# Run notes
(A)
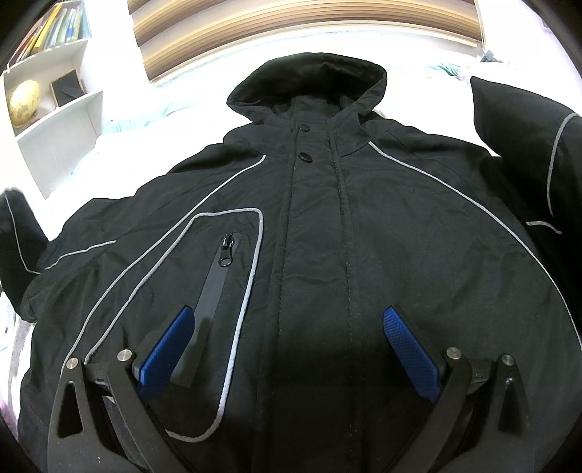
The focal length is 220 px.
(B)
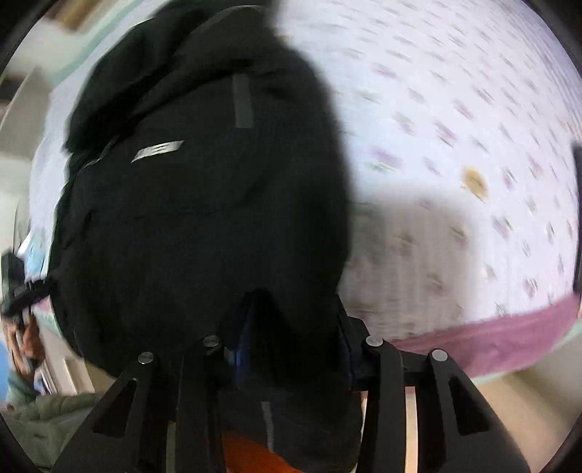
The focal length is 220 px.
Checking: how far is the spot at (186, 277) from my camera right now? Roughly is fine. about 13cm
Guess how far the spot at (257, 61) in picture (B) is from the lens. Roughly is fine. about 13cm
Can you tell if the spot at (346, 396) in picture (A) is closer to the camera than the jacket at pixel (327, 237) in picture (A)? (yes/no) yes
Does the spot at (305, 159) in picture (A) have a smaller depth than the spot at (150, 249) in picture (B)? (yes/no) no
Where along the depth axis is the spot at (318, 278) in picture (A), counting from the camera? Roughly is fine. about 13cm
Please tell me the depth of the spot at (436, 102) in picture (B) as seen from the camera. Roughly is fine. about 13cm
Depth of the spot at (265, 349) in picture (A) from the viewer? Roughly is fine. about 10cm
